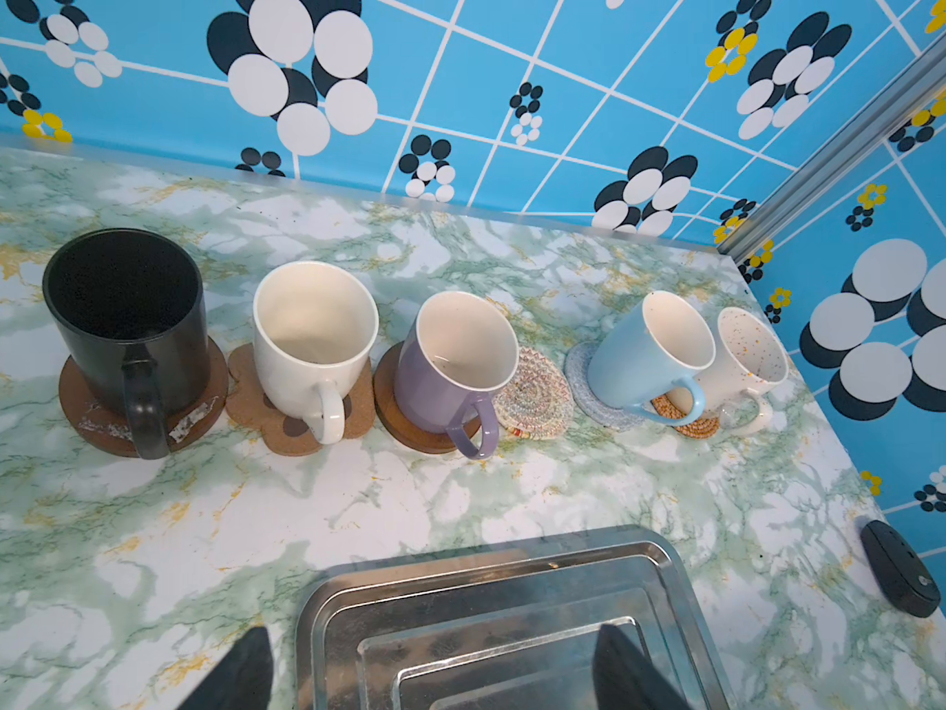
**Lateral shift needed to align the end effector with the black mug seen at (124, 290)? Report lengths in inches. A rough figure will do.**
8 inches left

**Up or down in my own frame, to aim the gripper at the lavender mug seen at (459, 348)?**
down

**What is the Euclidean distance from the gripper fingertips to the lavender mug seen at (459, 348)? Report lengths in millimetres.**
335 millimetres

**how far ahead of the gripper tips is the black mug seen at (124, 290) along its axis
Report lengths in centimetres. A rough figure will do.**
25 centimetres

